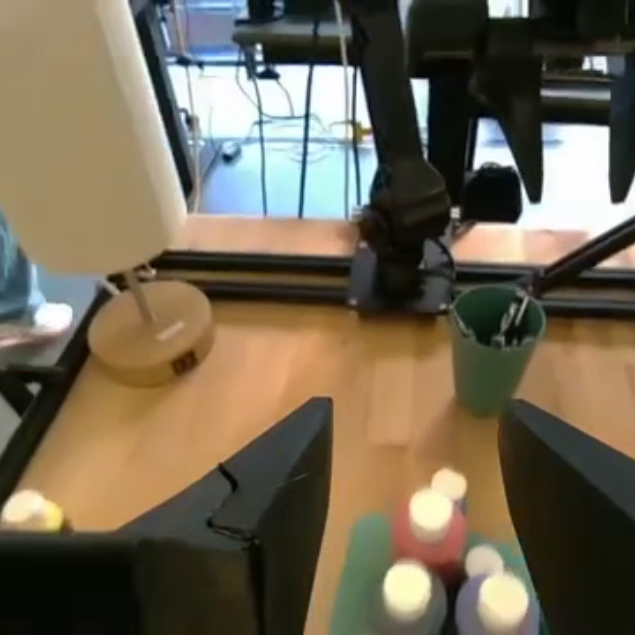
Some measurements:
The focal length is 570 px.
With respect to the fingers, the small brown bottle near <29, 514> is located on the left.
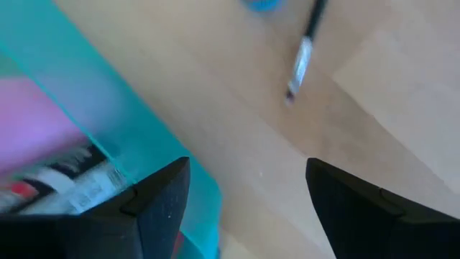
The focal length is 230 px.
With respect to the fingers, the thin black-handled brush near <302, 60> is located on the right.
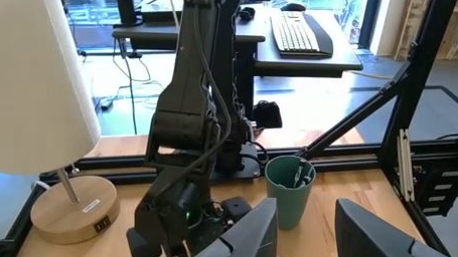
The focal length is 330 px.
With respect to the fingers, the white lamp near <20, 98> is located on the left.
